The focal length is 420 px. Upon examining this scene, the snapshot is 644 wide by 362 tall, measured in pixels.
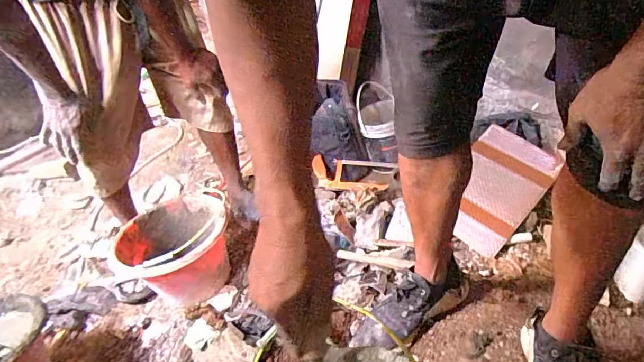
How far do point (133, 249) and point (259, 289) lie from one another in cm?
85.4

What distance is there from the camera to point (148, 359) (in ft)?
3.374

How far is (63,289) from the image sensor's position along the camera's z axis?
4.163 feet

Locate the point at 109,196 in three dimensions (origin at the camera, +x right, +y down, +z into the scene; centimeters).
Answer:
(-57.9, 4.5, 120.6)

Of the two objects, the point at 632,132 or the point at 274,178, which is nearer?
the point at 274,178

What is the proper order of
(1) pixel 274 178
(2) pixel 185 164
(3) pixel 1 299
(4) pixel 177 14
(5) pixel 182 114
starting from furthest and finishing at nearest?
(2) pixel 185 164
(5) pixel 182 114
(4) pixel 177 14
(3) pixel 1 299
(1) pixel 274 178

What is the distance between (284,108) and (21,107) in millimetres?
2409

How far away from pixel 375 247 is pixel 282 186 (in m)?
0.723

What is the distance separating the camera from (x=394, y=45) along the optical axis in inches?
23.75

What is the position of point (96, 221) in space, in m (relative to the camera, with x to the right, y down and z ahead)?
(-0.798, 0.146, 1.567)

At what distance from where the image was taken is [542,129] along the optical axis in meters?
1.314

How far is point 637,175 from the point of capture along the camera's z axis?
0.468m

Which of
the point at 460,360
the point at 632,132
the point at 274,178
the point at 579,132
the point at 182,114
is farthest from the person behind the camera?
the point at 182,114

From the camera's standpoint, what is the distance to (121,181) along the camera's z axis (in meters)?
1.235

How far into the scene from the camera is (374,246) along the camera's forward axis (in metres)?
1.069

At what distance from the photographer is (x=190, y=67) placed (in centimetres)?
116.0

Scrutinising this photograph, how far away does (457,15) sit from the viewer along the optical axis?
0.540 metres

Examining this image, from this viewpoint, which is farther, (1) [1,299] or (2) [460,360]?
(1) [1,299]

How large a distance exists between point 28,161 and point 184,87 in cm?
117.6

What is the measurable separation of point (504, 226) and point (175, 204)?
3.011 ft

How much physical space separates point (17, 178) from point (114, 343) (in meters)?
1.156

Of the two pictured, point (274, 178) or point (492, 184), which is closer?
point (274, 178)

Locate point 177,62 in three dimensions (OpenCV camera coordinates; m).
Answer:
(-0.386, -0.319, 1.178)
